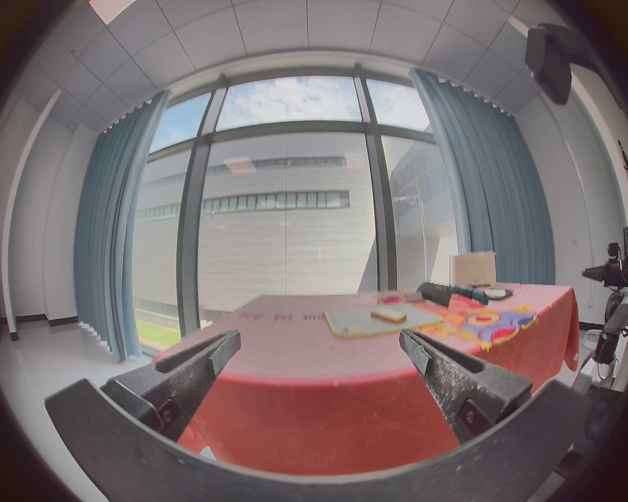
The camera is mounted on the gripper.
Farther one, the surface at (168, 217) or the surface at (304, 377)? the surface at (168, 217)
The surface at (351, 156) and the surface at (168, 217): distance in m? 1.598 m
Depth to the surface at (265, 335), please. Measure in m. 0.303 m
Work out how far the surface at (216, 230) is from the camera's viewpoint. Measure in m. 1.195 m
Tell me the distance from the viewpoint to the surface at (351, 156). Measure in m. 1.193 m
